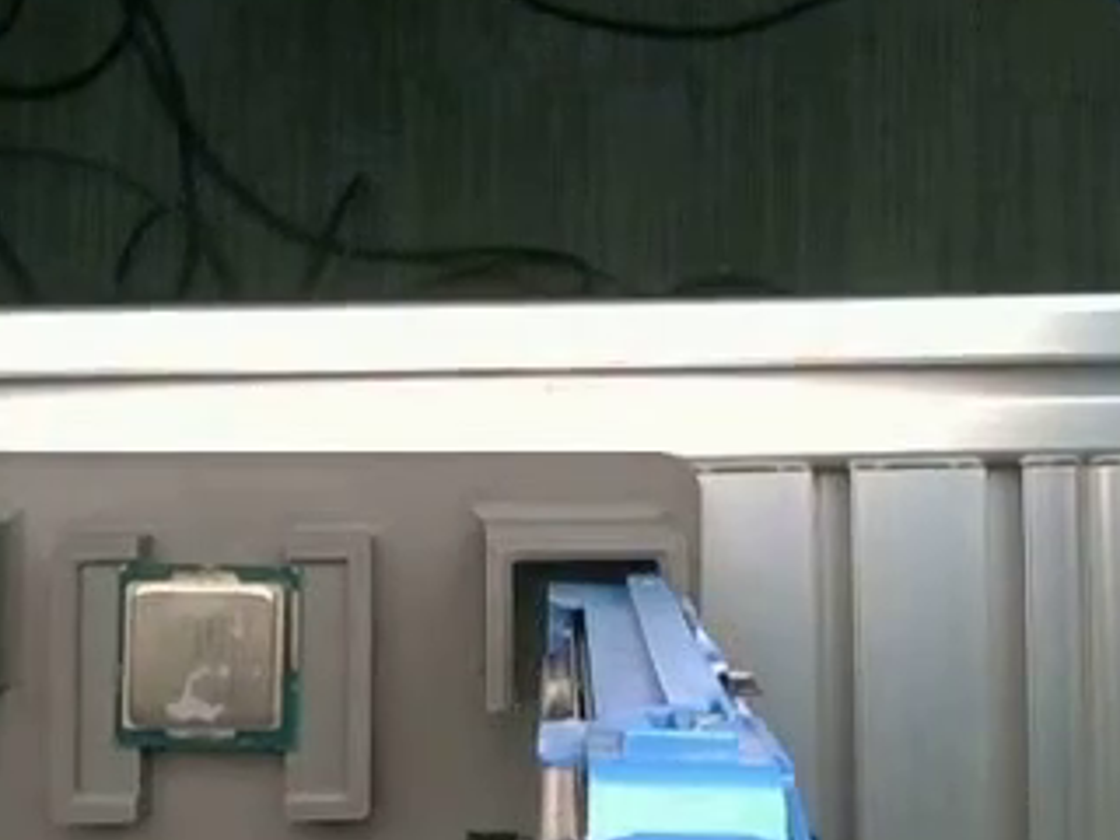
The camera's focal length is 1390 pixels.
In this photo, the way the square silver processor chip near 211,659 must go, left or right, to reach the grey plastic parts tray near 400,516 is right.
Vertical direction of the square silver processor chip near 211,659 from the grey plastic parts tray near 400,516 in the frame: down
